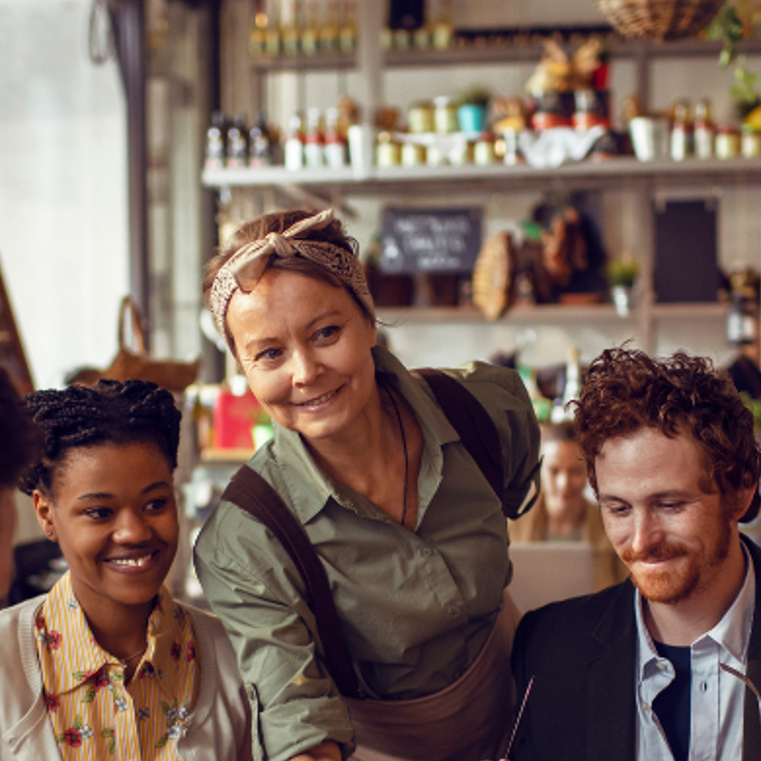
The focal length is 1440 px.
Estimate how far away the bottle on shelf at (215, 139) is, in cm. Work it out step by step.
Edge pixels: (216, 111), (214, 168)
Real size ≈ 24.6 cm
Apparent size = √((216 − 214)² + (168 − 111)²) = 57 px
Distance = focal length × real size ÷ apparent size = 1440 × 24.6 ÷ 57 = 621.5 cm
